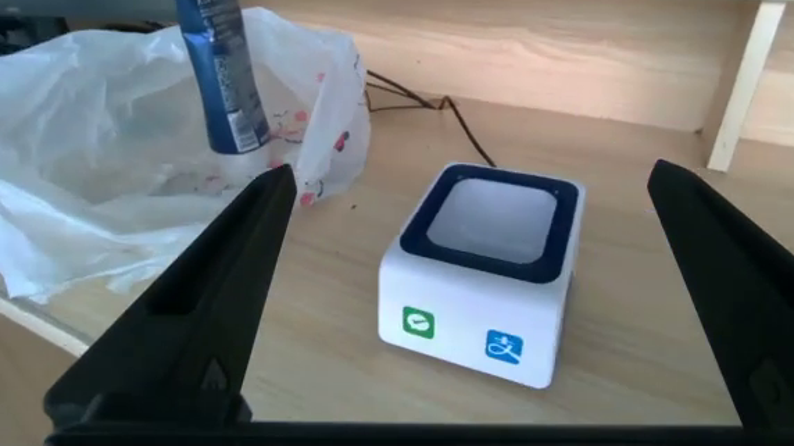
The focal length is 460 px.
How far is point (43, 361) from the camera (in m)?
0.262
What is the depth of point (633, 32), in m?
0.527
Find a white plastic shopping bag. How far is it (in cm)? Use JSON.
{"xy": [125, 182], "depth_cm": 41.5}
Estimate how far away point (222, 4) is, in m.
0.397
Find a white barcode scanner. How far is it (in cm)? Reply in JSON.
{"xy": [483, 277], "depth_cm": 22.8}
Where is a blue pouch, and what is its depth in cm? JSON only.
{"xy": [220, 50], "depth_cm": 39.1}
